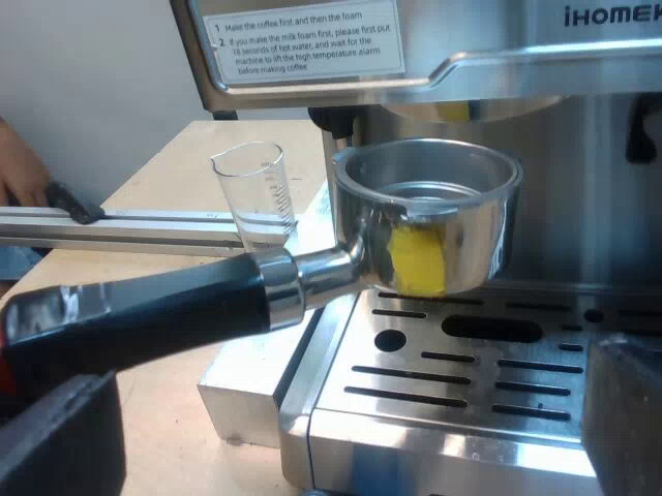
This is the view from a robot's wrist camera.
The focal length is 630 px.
What depth would a depth sensor at the camera report for the spot at pixel column 72, row 164?
1: 1431 mm
2: 734 mm
Answer: 1
Estimate the distance that separates the spot at pixel column 218, row 298 and the spot at pixel column 213, row 320. Use millimetres. No need to be exact.
Answer: 7 mm
Where along the depth axis is the spot at pixel column 381, row 372, counting from the camera?
1: 351 mm
2: 165 mm
Answer: 1
Work out whether the spot at pixel column 252, row 28 or the spot at pixel column 213, row 320 is the more distant one.
1: the spot at pixel column 213, row 320
2: the spot at pixel column 252, row 28
Answer: 2
At what distance from the camera does the spot at pixel column 552, row 194 appear?
1: 730 mm
2: 240 mm
3: 348 mm
4: 504 mm
Answer: 3
Please tell me the depth of the spot at pixel column 94, row 177 as seen from the camera.
1: 3030 mm
2: 1431 mm
Answer: 2
Straight-line distance, the spot at pixel column 552, row 194 to the spot at pixel column 381, row 372?
1: 197 mm
2: 136 mm
Answer: 2
What's the distance to the spot at pixel column 218, row 298 from the camera position?
1: 123 mm
2: 277 mm
3: 185 mm
4: 416 mm
Answer: 3
